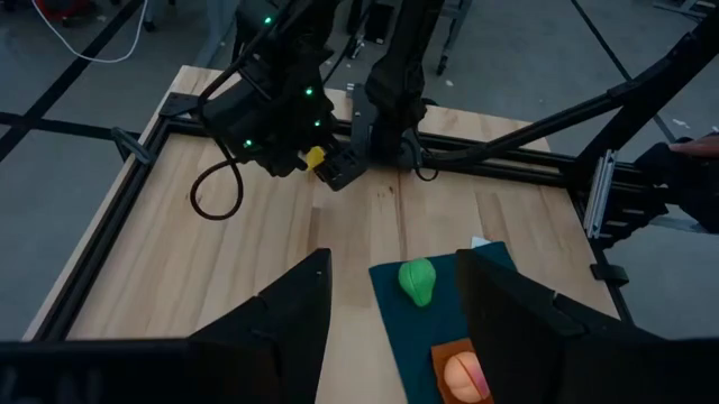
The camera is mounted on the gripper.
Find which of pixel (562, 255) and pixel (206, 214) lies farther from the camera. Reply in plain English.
Between pixel (562, 255) and pixel (206, 214), the more distant from the lens is pixel (562, 255).

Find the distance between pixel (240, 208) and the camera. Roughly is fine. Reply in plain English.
The camera sees pixel (240, 208) at a depth of 54 centimetres.

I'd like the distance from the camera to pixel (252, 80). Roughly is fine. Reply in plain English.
Measured from the camera, pixel (252, 80) is 36 centimetres away.

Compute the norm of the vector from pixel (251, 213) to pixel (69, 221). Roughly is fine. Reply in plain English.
Straight-line distance, pixel (251, 213) to pixel (69, 221): 127 centimetres.

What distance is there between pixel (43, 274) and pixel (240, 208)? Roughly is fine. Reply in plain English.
The distance from pixel (43, 274) to pixel (240, 208) is 118 centimetres.

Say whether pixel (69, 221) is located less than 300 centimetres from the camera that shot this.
Yes.

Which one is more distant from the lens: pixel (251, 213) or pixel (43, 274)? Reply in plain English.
Given pixel (251, 213) and pixel (43, 274), the farther one from the lens is pixel (43, 274).

